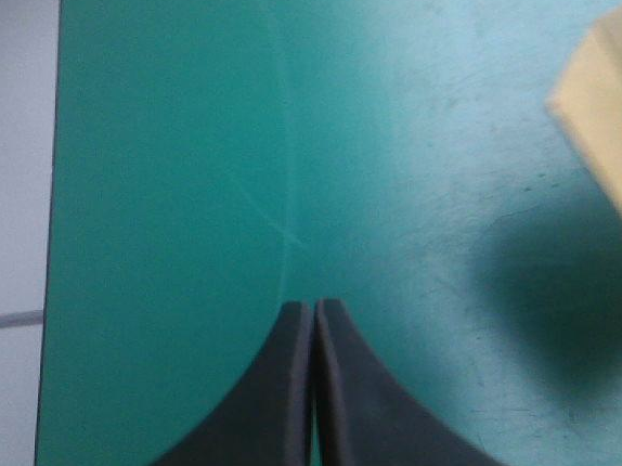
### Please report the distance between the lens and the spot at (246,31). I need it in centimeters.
41.3 cm

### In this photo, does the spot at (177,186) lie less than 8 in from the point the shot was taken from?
no

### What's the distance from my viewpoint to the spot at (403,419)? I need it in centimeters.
7.4 cm

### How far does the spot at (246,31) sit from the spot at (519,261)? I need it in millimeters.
263 mm

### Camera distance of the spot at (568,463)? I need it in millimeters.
321 mm

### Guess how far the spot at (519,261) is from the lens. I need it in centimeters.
34.7 cm

